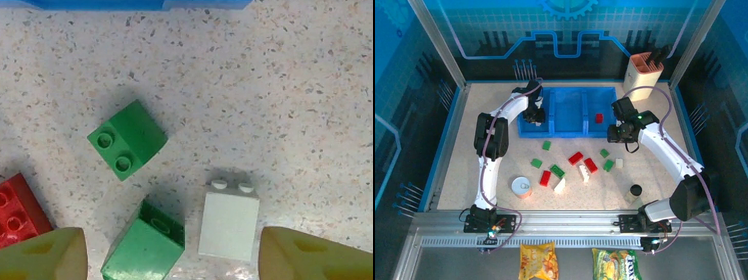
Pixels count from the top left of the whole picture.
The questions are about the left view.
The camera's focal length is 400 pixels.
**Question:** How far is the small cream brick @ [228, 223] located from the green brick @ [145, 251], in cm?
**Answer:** 5.0 centimetres

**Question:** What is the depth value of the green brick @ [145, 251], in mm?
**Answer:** 218 millimetres

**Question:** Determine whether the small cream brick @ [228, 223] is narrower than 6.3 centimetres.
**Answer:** yes

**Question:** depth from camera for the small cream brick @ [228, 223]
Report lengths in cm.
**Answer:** 23.2 centimetres

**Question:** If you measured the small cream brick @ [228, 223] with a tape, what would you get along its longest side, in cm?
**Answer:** 4.7 centimetres

